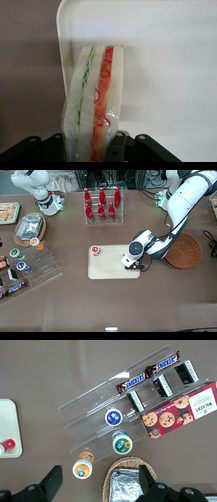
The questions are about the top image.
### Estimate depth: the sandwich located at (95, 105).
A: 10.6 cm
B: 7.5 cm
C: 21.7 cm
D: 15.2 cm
A

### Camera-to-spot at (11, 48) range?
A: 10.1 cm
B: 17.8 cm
B

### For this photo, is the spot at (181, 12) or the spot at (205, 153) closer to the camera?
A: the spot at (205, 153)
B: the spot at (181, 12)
B

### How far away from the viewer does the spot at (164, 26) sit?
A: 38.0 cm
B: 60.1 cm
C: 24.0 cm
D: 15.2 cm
D

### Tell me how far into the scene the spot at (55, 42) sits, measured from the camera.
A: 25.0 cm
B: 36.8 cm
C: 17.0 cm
C

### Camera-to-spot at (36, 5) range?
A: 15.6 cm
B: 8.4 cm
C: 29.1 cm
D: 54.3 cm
A

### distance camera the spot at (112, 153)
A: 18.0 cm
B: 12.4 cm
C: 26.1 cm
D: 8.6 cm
D

